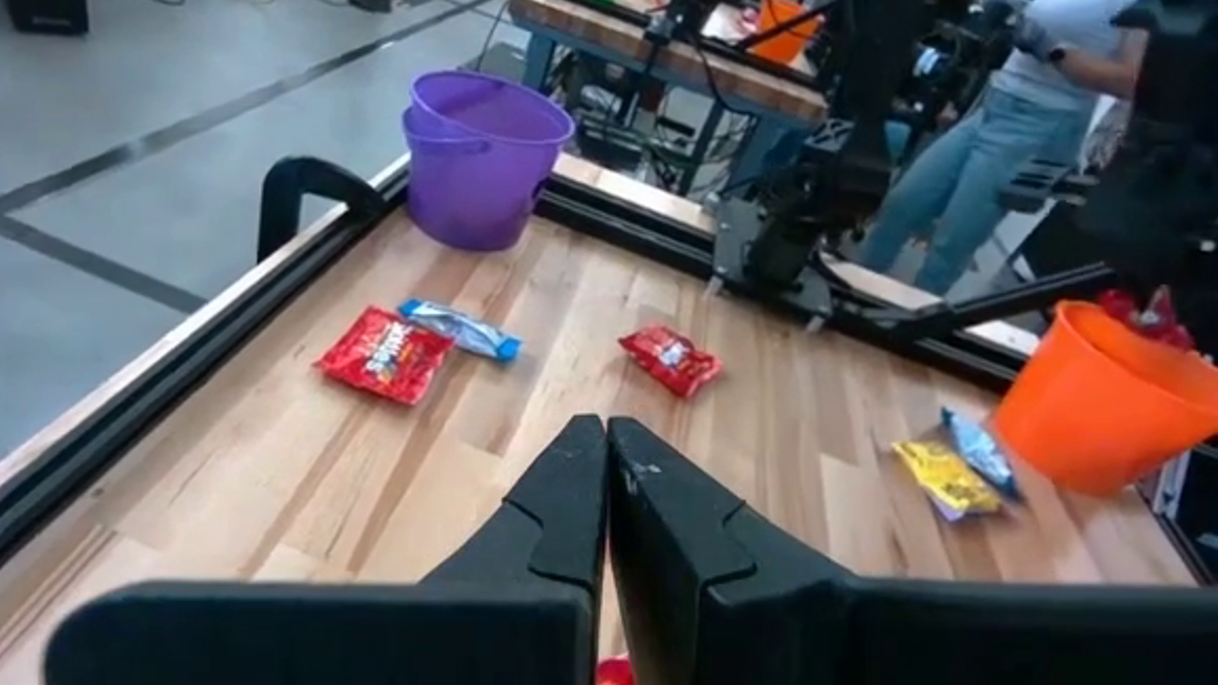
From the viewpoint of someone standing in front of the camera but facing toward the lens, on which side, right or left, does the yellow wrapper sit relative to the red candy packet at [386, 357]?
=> Left
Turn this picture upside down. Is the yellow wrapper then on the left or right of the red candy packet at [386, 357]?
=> Left
